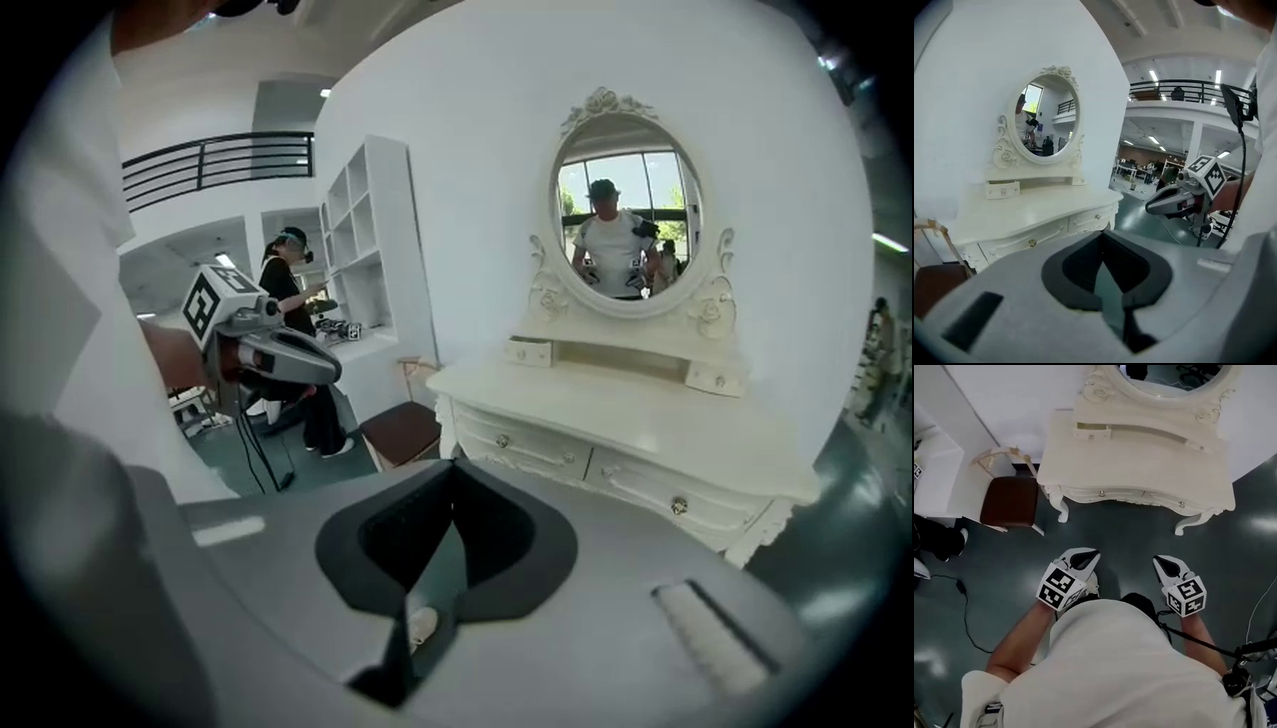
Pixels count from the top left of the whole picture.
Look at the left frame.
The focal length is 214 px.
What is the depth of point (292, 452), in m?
1.426
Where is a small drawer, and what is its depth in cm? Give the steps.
Position in the image: (529, 351)
Edge pixels: (504, 349), (554, 356)
Size in pixels = √((554 − 504)² + (356 − 349)²) = 50 px
Actual size ≈ 16.2 cm
Depth = focal length × actual size / size in pixels = 214 × 16.2 / 50 = 69.3 cm
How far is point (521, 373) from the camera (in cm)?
64.8
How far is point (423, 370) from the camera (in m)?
1.171
